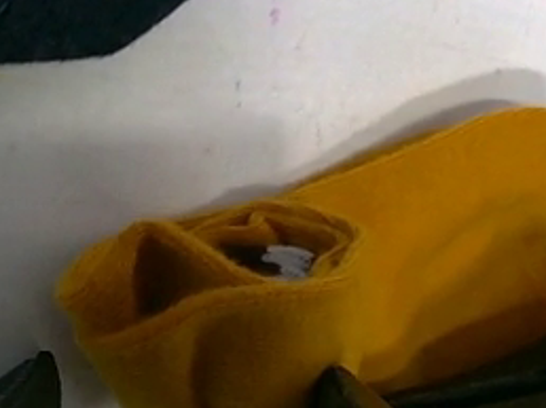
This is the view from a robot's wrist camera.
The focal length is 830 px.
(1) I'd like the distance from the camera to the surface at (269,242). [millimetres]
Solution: 160 mm.
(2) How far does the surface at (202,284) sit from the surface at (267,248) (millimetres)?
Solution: 23 mm.
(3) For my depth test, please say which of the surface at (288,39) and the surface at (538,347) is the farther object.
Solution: The surface at (538,347).
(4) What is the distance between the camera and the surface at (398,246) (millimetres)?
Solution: 185 mm.
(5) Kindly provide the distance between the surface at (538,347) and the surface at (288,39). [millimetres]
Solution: 101 mm.
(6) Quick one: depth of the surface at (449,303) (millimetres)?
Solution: 202 mm.
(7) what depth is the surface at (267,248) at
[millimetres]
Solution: 159 mm.
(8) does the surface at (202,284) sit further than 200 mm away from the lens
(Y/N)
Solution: N.
